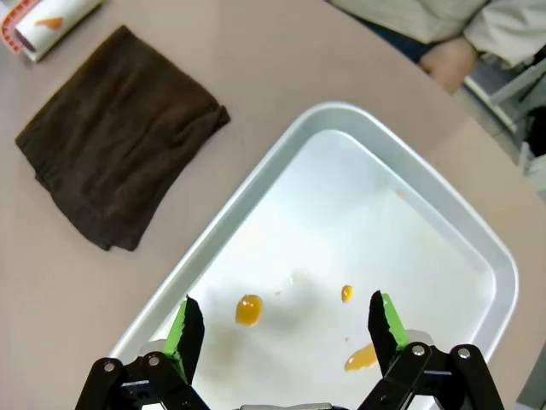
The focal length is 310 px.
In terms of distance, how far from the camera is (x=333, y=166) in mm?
269

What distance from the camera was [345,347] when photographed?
0.805 ft

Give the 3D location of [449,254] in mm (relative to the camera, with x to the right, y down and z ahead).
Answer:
(175, 44, 272)

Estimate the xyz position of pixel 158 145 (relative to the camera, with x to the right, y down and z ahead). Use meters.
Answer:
(-0.094, -0.054, 0.240)

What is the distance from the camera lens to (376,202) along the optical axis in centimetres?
27.0

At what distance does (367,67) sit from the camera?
11.68 inches

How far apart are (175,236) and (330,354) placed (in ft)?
0.54

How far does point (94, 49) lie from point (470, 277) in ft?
1.52

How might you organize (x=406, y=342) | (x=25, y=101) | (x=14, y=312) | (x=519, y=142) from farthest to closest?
(x=519, y=142) > (x=25, y=101) > (x=14, y=312) > (x=406, y=342)

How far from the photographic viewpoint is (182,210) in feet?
0.81

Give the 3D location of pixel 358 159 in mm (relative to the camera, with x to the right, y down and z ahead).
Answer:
(78, -47, 274)

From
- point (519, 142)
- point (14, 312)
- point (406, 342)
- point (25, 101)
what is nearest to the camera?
point (406, 342)

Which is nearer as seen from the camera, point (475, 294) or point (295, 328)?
point (295, 328)

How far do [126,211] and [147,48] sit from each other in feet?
0.53

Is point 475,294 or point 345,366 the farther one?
point 475,294

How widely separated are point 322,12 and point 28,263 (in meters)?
0.40

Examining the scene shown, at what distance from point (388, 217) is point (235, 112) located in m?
0.17

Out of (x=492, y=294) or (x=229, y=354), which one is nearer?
(x=229, y=354)

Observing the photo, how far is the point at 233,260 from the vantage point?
244 millimetres

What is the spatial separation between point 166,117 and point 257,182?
0.315 ft

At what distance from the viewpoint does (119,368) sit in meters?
0.08

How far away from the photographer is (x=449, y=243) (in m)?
0.27

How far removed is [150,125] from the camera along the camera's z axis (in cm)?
24.3
